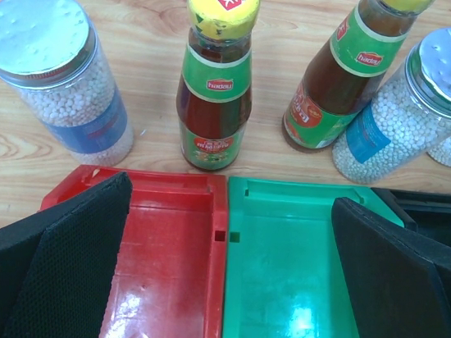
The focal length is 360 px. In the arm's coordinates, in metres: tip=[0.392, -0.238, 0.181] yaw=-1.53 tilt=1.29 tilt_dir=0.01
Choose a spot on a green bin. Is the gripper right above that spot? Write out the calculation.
Green bin: at (280, 269)
Where the gripper would land: (217, 240)
Gap right in the picture: about 0.058 m
Gap up in the picture: about -0.007 m
Picture right, in the arm's axes = (cos(yaw), sin(yaw)) = (cos(-1.53), sin(-1.53)) = (0.041, -0.999)
Picture up, in the arm's axes = (-sin(yaw), cos(yaw)) = (0.999, 0.041)
Move = gap right * picture right + gap up * picture up = 0.058 * (0.041, -0.999) + (-0.007) * (0.999, 0.041) = (-0.005, -0.058) m
Target = tip + move = (0.392, -0.238) + (-0.005, -0.058) = (0.387, -0.296) m
Length of the move = sqrt((-0.005)^2 + (-0.058)^2) = 0.058 m
Lined up (within 0.02 m)? 0.058 >= 0.02, so no
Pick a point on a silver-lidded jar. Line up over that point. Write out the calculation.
Silver-lidded jar: at (54, 72)
Where the gripper would land: (217, 240)
Gap right in the picture: about -0.092 m
Gap up in the picture: about 0.070 m
Picture right, in the arm's axes = (cos(yaw), sin(yaw)) = (cos(-1.53), sin(-1.53)) = (0.041, -0.999)
Picture up, in the arm's axes = (-sin(yaw), cos(yaw)) = (0.999, 0.041)
Move = gap right * picture right + gap up * picture up = -0.092 * (0.041, -0.999) + 0.070 * (0.999, 0.041) = (0.066, 0.095) m
Target = tip + move = (0.392, -0.238) + (0.066, 0.095) = (0.458, -0.143) m
Length of the move = sqrt(0.066^2 + 0.095^2) = 0.116 m
Lined up before moving (within 0.02 m)? 0.116 >= 0.02, so no
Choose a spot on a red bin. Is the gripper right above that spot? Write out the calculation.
Red bin: at (165, 261)
Where the gripper would land: (217, 240)
Gap right in the picture: about -0.039 m
Gap up in the picture: about -0.004 m
Picture right, in the arm's axes = (cos(yaw), sin(yaw)) = (cos(-1.53), sin(-1.53)) = (0.041, -0.999)
Picture up, in the arm's axes = (-sin(yaw), cos(yaw)) = (0.999, 0.041)
Move = gap right * picture right + gap up * picture up = -0.039 * (0.041, -0.999) + (-0.004) * (0.999, 0.041) = (-0.006, 0.039) m
Target = tip + move = (0.392, -0.238) + (-0.006, 0.039) = (0.386, -0.199) m
Length of the move = sqrt((-0.006)^2 + 0.039^2) = 0.039 m
Lined up (within 0.02 m)? 0.039 >= 0.02, so no
